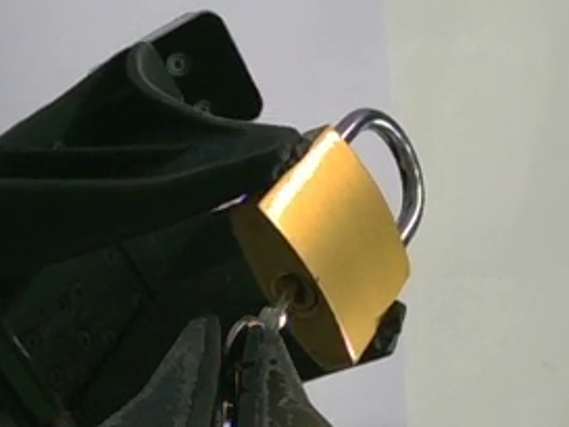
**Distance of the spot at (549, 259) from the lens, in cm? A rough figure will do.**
116 cm.

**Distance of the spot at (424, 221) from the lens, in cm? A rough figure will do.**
104 cm.

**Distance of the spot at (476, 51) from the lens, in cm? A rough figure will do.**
105 cm.

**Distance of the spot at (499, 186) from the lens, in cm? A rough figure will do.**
110 cm.

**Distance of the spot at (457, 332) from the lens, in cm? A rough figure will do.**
109 cm.

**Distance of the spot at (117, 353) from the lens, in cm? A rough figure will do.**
23 cm.

